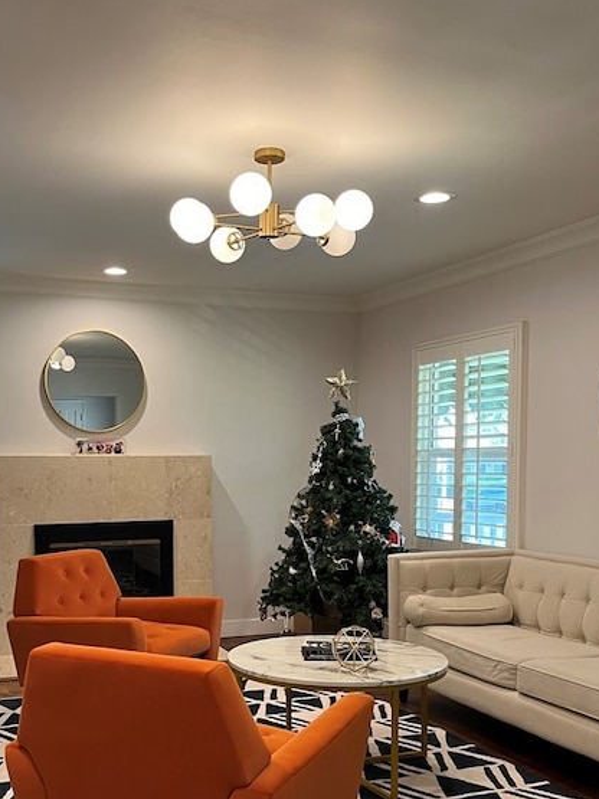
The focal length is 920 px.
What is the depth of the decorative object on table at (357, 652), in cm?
409.0
